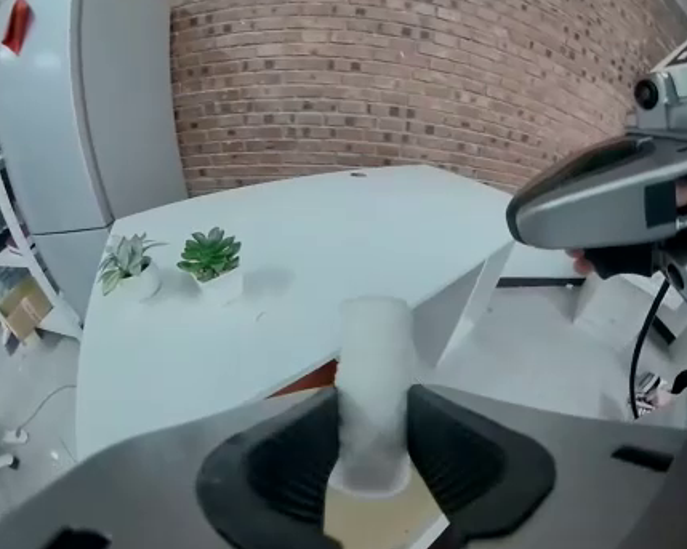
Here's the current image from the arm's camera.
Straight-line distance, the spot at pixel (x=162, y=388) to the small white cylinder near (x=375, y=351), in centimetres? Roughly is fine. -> 23 cm or so.
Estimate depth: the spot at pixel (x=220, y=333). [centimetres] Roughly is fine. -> Approximately 26 cm.
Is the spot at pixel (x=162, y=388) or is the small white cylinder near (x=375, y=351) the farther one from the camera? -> Farther: the spot at pixel (x=162, y=388)
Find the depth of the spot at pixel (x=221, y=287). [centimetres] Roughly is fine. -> Approximately 27 cm.
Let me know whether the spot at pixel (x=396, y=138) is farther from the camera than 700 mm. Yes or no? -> yes
